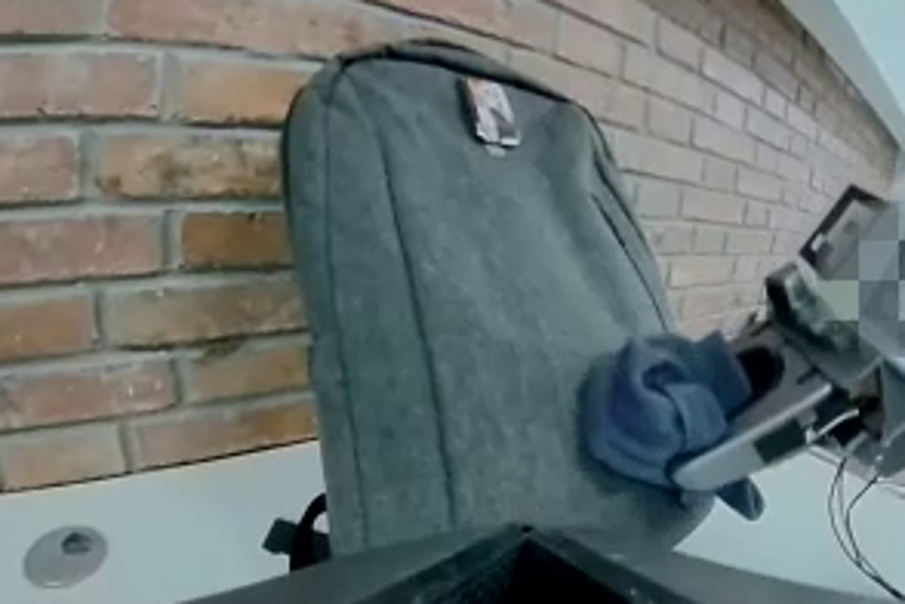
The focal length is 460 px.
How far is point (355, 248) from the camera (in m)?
0.241
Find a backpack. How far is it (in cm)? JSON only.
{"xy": [475, 260], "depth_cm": 26.9}
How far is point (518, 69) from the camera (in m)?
0.465
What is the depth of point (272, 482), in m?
0.366
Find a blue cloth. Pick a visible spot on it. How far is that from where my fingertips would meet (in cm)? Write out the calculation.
Where the fingertips would meet: pixel (554, 518), depth ~ 11.0 cm
Blue cloth: pixel (669, 395), depth ~ 24.4 cm
Ahead = object depth - fingertip depth = 24.4 - 11.0 = 13.4 cm
Right of the fingertips ~ 7.2 cm
Down from the fingertips ~ -0.3 cm
Total distance = sqrt(ahead**2 + right**2 + down**2) = sqrt(13.4**2 + 7.2**2 + (-0.3)**2) = 15.2 cm
